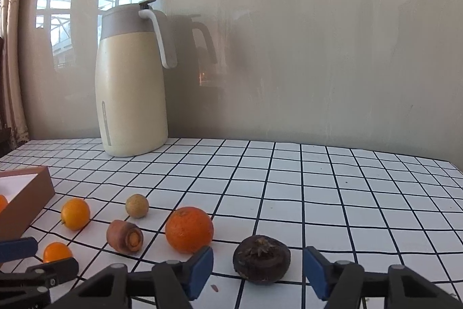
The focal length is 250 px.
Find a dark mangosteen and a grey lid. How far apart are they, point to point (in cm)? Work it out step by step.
Dark mangosteen: pixel (260, 259), depth: about 18.1 cm
Grey lid: pixel (123, 19), depth: about 29.8 cm
Difference across the image: about 40.0 cm
Depth difference = 29.8 - 18.1 = 11.7 cm
Straight-line distance = sqrt(difference across the image^2 + depth difference^2) = sqrt(40.0^2 + 11.7^2) = 41.7 cm
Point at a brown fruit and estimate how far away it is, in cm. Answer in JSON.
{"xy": [123, 236], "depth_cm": 19.4}
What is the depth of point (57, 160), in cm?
40.5
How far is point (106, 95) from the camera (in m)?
0.350
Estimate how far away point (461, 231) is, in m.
0.235
